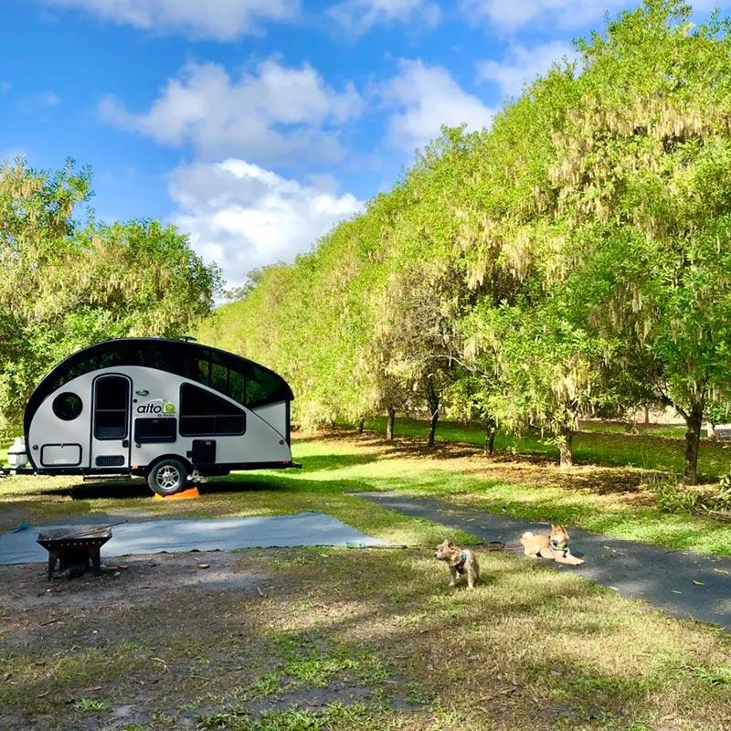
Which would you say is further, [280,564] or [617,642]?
[280,564]

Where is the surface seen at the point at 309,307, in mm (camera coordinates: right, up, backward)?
(-2841, 2934, -34344)

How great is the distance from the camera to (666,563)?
8.23m

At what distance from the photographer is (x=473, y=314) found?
18.3 metres

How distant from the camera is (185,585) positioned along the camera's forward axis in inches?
275

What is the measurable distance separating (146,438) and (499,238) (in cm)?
1027

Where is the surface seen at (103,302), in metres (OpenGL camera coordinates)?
(-8.82, 2.11, -22.88)

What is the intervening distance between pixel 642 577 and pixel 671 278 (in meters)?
6.02

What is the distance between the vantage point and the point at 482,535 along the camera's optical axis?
396 inches

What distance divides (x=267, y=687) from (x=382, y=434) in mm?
30724

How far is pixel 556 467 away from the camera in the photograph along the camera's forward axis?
19688 millimetres

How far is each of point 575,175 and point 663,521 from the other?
863 cm

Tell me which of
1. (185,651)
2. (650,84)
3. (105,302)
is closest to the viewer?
(185,651)

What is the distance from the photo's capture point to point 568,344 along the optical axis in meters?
13.9

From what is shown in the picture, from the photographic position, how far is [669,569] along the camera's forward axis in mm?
7906

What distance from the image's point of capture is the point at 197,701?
14.1 ft

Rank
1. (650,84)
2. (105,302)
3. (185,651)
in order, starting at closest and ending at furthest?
(185,651)
(650,84)
(105,302)

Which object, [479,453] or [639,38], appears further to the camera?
[479,453]

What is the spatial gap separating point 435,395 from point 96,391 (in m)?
12.7

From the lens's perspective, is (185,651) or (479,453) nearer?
(185,651)

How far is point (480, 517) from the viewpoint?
11.7 m

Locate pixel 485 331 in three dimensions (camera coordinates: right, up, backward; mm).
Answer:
(3107, 886, -17562)

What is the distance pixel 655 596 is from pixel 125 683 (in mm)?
5036
